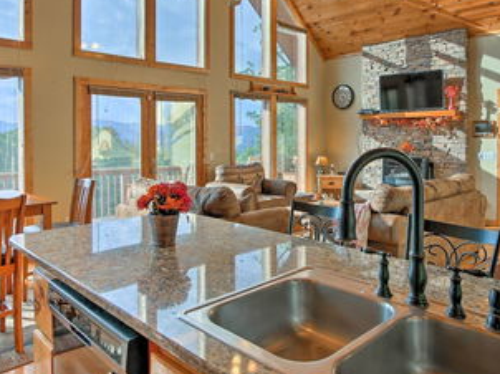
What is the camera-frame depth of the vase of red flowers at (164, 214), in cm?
167.7
